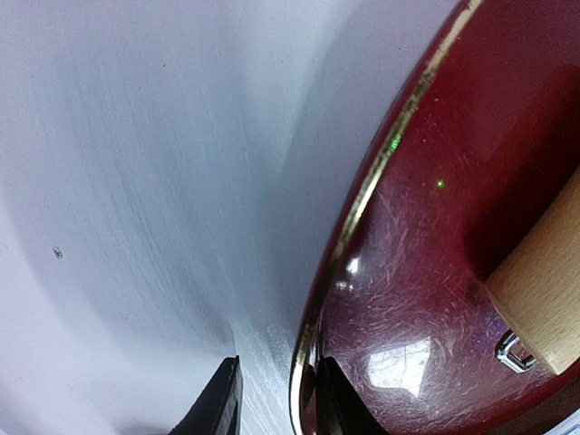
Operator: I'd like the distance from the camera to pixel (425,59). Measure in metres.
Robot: I'd estimate 0.066 metres.
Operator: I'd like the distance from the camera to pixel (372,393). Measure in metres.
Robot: I'd estimate 0.106 metres.
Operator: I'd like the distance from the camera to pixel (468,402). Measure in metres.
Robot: I'd estimate 0.125 metres.
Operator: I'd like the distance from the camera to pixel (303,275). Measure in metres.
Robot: I'd estimate 0.087 metres.
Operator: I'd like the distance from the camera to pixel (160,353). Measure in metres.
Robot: I'd estimate 0.099 metres.
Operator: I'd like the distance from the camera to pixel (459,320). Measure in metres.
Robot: I'd estimate 0.100 metres.
